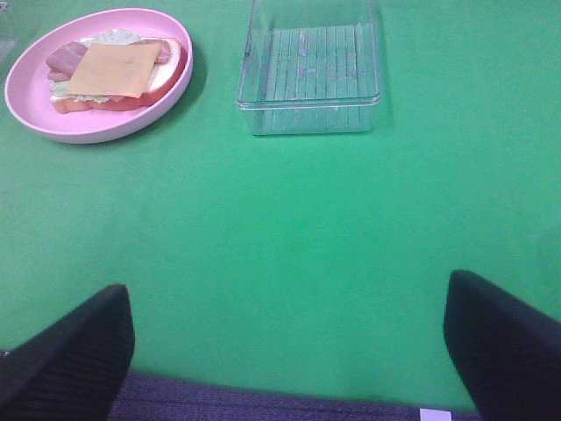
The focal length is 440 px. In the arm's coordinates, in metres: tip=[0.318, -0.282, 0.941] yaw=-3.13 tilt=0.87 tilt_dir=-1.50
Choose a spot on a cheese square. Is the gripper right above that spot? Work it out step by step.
Cheese square: at (110, 69)
Spot straight below the gripper: (292, 386)
Offset right in the image ≈ -0.192 m
Offset up in the image ≈ 0.319 m
Image right, in the arm's axes = (cos(yaw), sin(yaw)) = (cos(-3.13), sin(-3.13)) = (-1.000, -0.012)
Image up, in the arm's axes = (-sin(yaw), cos(yaw)) = (0.012, -1.000)
Move = offset right · image right + offset up · image up = -0.192 · (-1.000, -0.012) + 0.319 · (0.012, -1.000) = (0.196, -0.317) m
New position = tip + move = (0.318, -0.282) + (0.196, -0.317) = (0.514, -0.599) m
Length of the move = √(0.196² + (-0.317)²) = 0.373 m
Lined up (within 0.02 m)? 0.373 ≥ 0.02, so no
